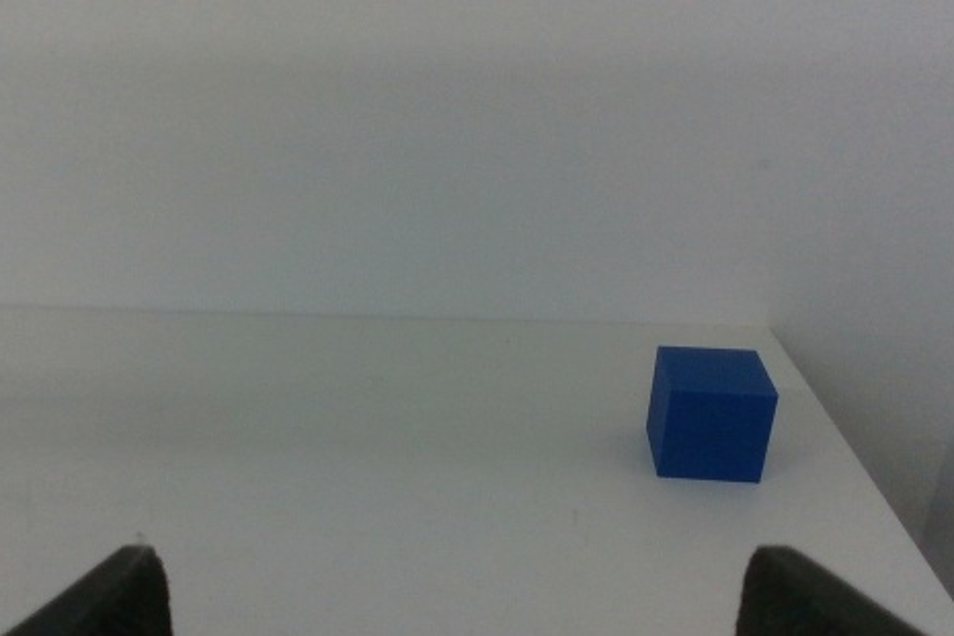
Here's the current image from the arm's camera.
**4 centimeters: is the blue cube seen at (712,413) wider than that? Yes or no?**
Yes.

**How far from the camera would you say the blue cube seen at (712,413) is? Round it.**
Roughly 18 inches from the viewpoint.

